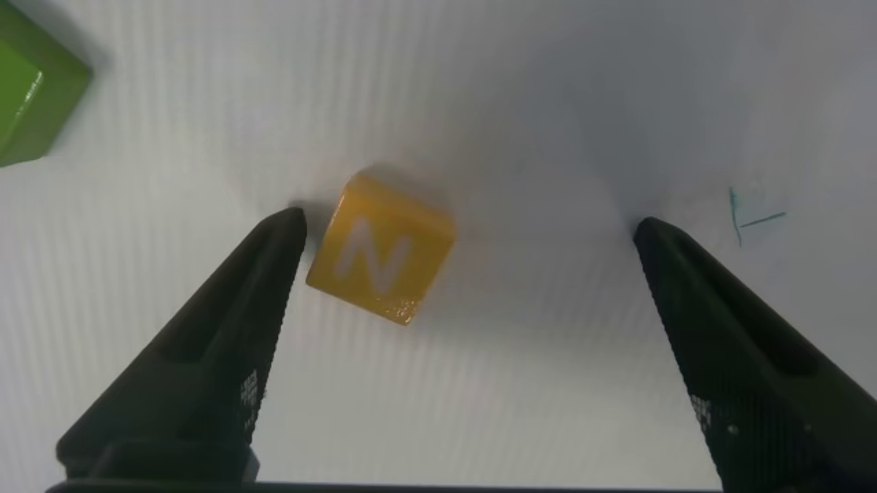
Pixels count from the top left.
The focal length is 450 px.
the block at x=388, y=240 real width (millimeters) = 28
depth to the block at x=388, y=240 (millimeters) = 105
